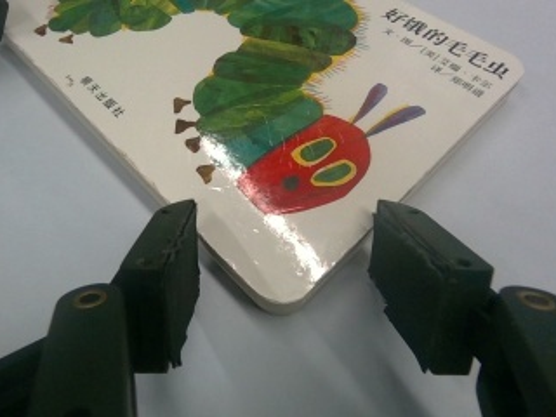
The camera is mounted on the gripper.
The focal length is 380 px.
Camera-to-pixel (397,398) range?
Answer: 93 millimetres
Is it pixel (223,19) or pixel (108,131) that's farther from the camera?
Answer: pixel (223,19)
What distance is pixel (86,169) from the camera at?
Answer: 129 millimetres
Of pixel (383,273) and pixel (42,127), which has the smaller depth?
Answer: pixel (383,273)
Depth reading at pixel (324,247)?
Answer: 95 millimetres
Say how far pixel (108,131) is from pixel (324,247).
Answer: 77 millimetres
